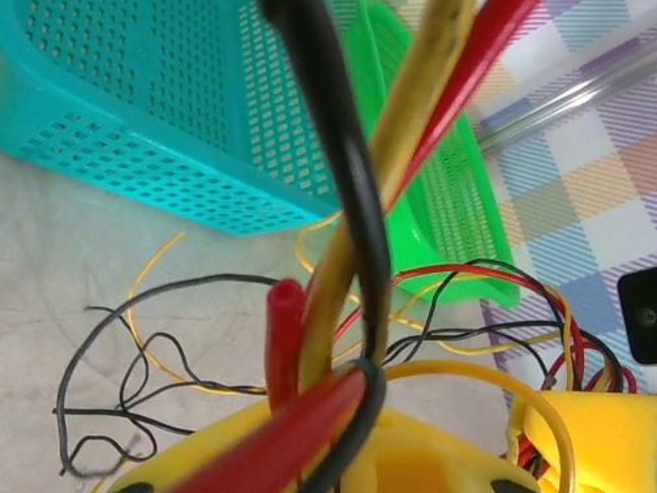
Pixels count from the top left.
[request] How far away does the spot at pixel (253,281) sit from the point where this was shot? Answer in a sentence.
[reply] Measured from the camera, the spot at pixel (253,281) is 39.7 cm away.
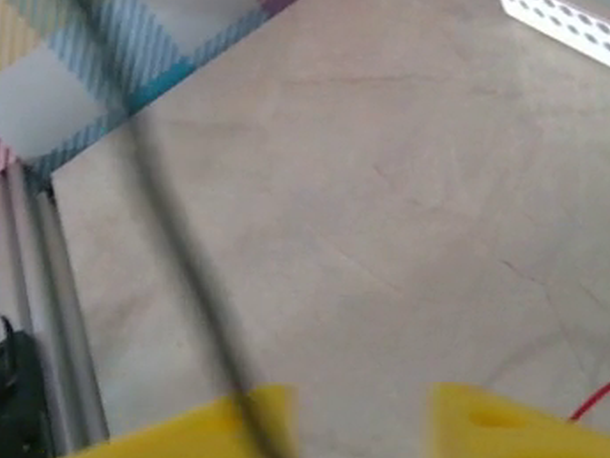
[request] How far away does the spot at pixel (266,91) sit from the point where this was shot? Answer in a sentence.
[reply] Measured from the camera, the spot at pixel (266,91) is 53.3 cm away.
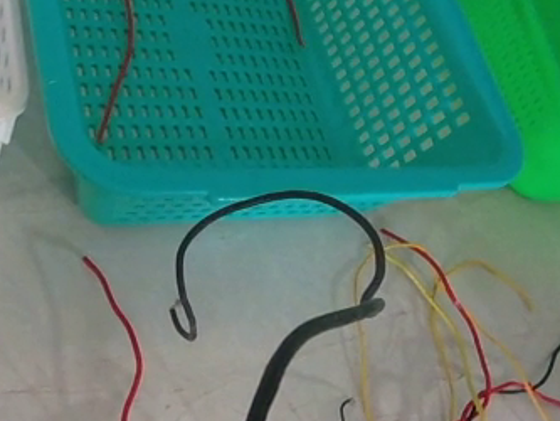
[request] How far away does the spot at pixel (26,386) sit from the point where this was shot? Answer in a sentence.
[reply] Measured from the camera, the spot at pixel (26,386) is 30.3 cm away.
